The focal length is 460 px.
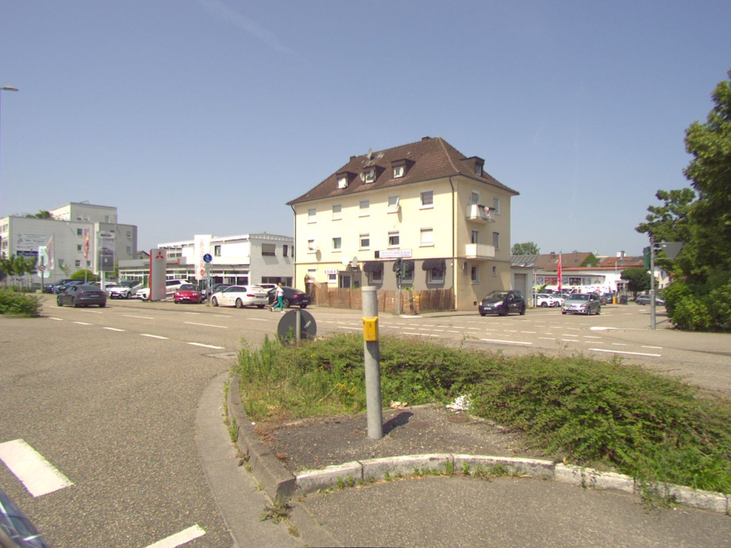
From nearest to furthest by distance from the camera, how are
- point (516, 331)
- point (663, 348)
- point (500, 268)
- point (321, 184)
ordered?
point (663, 348), point (516, 331), point (500, 268), point (321, 184)

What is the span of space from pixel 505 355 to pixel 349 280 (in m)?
28.2

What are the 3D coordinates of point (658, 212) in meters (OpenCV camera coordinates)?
(23.29, -4.75, 36.68)

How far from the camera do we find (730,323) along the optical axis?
16.8m

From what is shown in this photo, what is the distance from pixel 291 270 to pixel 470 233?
26220mm

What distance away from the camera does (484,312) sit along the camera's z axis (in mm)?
29013

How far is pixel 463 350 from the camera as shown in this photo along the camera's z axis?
11536 millimetres

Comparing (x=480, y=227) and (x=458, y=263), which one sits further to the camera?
(x=480, y=227)

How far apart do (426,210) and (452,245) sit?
3451 millimetres

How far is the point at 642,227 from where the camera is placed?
36833mm

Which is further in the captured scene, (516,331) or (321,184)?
(321,184)

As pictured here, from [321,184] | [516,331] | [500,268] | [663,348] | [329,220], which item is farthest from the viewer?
[321,184]

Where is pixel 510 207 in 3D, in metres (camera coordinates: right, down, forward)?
(12.57, -5.63, 39.83)

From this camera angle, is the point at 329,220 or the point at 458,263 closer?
the point at 458,263

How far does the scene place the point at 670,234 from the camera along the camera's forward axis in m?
35.4

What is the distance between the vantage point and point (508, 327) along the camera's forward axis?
20488 mm

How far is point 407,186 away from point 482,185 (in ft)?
18.8

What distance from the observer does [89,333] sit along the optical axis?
1365cm

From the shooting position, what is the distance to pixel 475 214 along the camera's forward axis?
33.6 metres

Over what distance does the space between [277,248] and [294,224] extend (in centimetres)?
850

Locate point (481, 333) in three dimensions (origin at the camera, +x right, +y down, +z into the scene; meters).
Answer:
(4.28, 2.13, 16.94)

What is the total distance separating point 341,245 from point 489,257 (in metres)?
13.1

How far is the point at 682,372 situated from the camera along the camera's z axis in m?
8.90
